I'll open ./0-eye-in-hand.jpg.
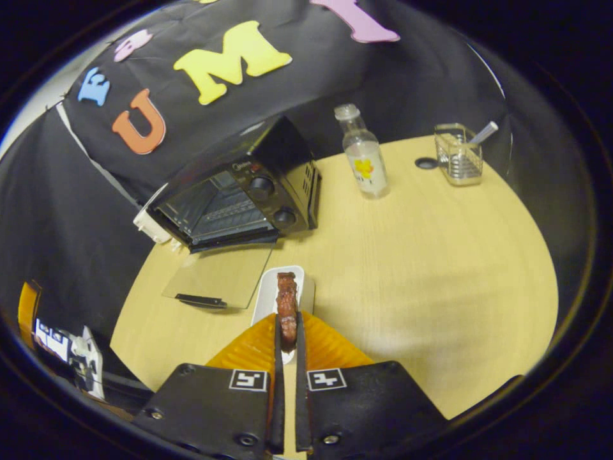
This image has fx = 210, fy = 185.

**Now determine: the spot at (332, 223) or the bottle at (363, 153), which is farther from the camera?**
spot at (332, 223)

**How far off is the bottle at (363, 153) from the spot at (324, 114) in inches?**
13.5

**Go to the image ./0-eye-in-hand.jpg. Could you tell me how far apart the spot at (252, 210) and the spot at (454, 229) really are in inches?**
16.5

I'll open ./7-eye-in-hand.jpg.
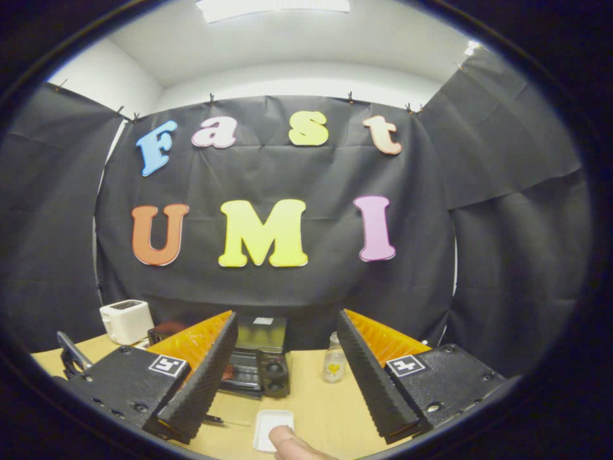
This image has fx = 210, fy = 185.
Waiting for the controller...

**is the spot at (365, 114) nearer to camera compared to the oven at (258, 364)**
no

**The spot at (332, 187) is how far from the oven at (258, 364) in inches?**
30.3

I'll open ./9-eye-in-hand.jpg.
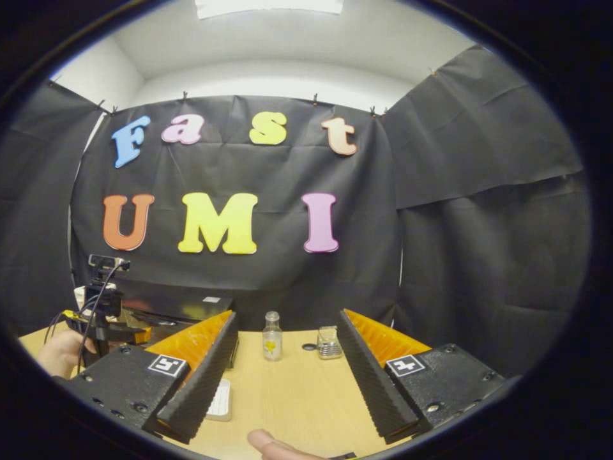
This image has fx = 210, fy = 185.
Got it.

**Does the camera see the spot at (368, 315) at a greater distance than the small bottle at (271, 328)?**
yes

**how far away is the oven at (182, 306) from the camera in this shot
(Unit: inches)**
19.0

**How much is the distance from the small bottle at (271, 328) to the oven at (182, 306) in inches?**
10.9

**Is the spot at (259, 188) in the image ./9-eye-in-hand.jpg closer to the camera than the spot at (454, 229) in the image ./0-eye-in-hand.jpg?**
no

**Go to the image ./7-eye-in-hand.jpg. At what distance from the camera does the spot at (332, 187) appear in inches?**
33.8

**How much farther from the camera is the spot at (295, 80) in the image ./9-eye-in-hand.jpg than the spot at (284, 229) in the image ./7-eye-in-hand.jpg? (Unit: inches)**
11.7

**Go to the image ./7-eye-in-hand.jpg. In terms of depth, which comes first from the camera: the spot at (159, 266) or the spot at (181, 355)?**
spot at (181, 355)

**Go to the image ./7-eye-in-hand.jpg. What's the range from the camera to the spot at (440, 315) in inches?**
30.0

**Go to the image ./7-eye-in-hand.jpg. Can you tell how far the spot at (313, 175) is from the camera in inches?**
34.4

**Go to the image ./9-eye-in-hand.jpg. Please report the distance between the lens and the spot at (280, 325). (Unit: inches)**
32.7

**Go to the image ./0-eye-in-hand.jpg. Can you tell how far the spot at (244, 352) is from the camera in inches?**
3.2

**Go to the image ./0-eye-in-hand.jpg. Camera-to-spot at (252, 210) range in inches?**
18.4

